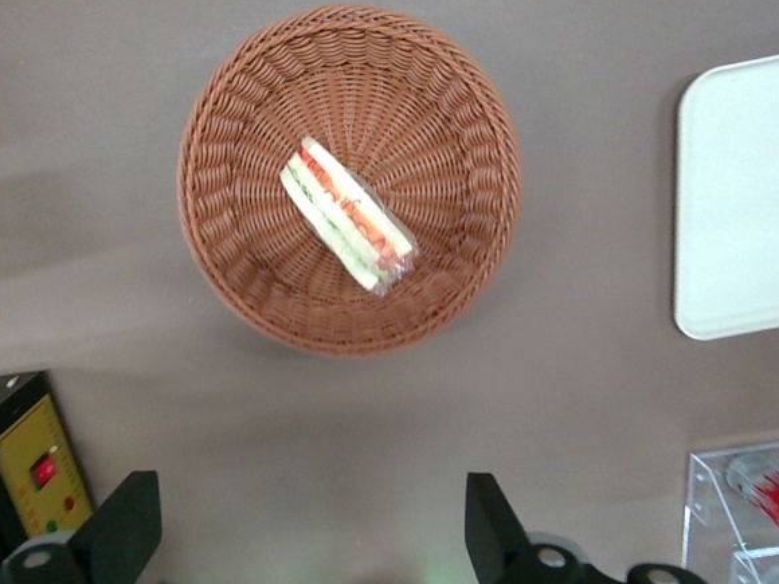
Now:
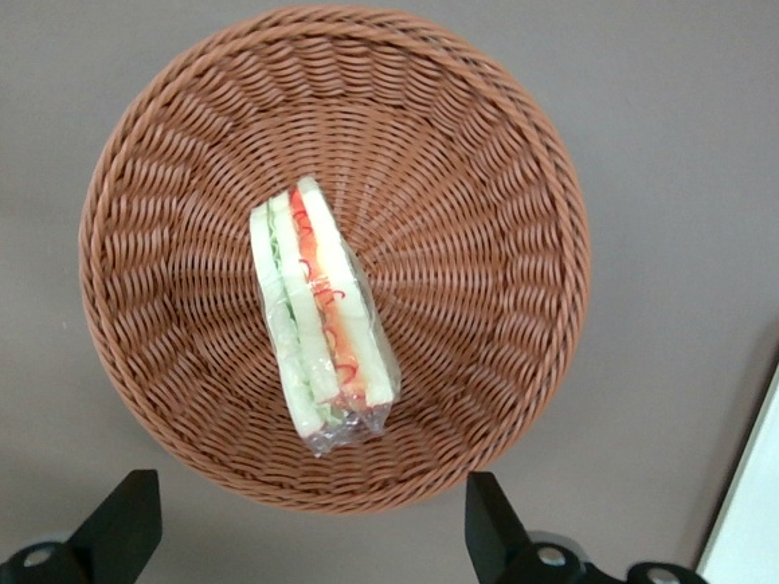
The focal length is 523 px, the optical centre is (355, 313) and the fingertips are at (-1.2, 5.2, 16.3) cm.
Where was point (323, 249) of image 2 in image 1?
[335, 179]
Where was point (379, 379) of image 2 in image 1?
[399, 239]
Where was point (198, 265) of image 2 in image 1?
[259, 224]
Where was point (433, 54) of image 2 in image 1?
[352, 25]
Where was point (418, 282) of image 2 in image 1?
[404, 175]
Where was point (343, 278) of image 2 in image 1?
[355, 191]
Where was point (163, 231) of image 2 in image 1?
[228, 212]
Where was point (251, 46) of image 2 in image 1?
[239, 70]
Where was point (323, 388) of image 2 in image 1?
[369, 256]
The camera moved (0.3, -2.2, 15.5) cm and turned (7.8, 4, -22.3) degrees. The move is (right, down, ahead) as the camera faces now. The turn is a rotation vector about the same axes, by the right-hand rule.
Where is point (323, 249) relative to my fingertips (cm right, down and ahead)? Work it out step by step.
Match in image 1: (335, 179)
Lens distortion: small
With the camera's turn undone = (335, 179) rotated by (-7.8, -4, 22.3) degrees = (338, 246)
Shift in x = 338 - 323 = 15 px
Pixels from centre = 338 - 355 = -17 px
Depth = (focal length * move right - pixels from centre * move ahead) / shift = (523 * 0.3 - (-17) * 15.5) / 15 = (156.9 - (-263.5)) / 15 = 420.4 / 15 = 28.0 cm
Right of the camera = (x - centre x) * depth / focal length = (323 - 355) * 28.0 / 523 = -1.7 cm
Down from the camera = (y - centre y) * depth / focal length = (249 - 313) * 28.0 / 523 = -3.4 cm
Offset = (right, down, depth) - fingertips = (-1.7, -3.4, 28.0) - (-1.2, 5.2, 16.3) = (-0.5, -8.6, 11.7) cm
Would the fingertips close on that exact spot? no
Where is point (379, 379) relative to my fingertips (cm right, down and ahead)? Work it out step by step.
Match in image 1: (399, 239)
Lens distortion: small
With the camera's turn undone = (399, 239) rotated by (-7.8, -4, 22.3) degrees = (374, 324)
Shift in y = 324 - 379 = -55 px
Pixels from centre = 324 - 313 = 11 px
Depth = (focal length * move down - pixels from centre * move ahead) / shift = (523 * (-2.2) - 11 * 15.5) / (-55) = (-1150.6 - 170.5) / (-55) = -1321.1 / (-55) = 24.0 cm
Right of the camera = (x - centre x) * depth / focal length = (379 - 355) * 24.0 / 523 = 1.1 cm
Down from the camera = (y - centre y) * depth / focal length = (379 - 313) * 24.0 / 523 = 3.0 cm
Offset = (right, down, depth) - fingertips = (1.1, 3.0, 24.0) - (-1.2, 5.2, 16.3) = (2.3, -2.2, 7.7) cm
Would the fingertips close on that exact spot? no
